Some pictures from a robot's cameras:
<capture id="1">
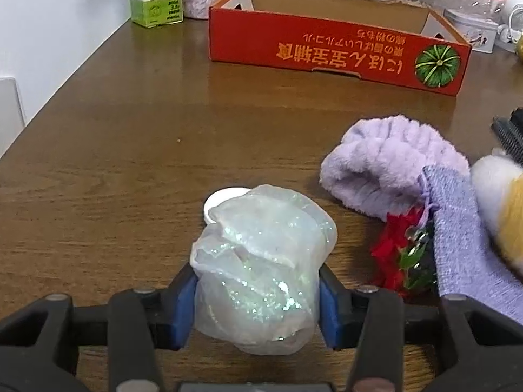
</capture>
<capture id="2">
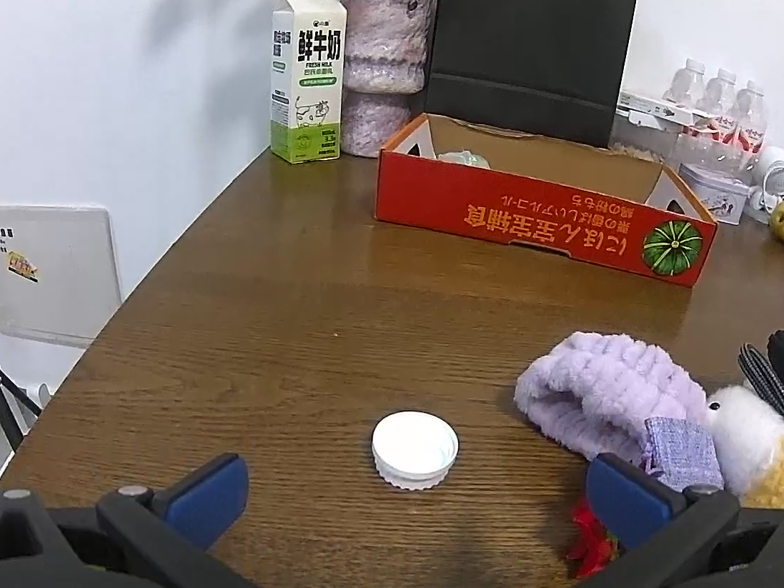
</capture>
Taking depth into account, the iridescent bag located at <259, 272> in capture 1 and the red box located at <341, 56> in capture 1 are 396mm apart.
